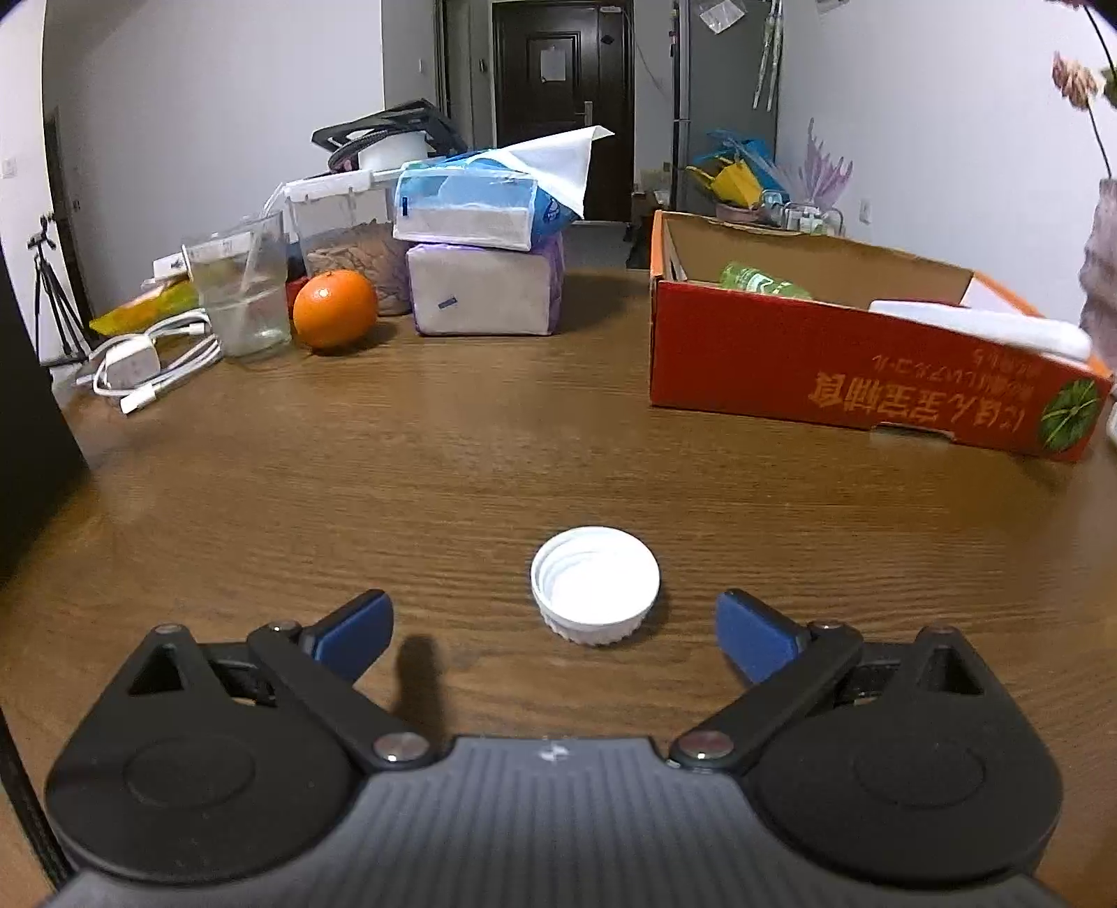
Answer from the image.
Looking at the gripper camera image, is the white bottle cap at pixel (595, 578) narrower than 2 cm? no
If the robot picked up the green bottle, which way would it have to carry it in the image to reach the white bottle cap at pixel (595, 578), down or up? down
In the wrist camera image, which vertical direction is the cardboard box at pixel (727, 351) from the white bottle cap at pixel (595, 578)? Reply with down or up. up
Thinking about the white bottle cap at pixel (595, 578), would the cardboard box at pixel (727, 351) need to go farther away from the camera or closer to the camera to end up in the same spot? closer
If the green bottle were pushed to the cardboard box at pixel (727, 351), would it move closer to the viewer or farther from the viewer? closer
